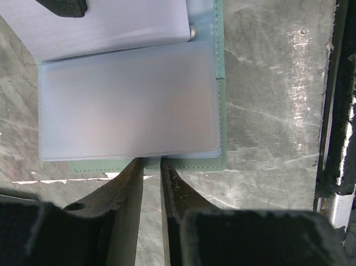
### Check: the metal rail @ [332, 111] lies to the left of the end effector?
no

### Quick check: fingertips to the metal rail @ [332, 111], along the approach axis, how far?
That'd be 0.7 cm.

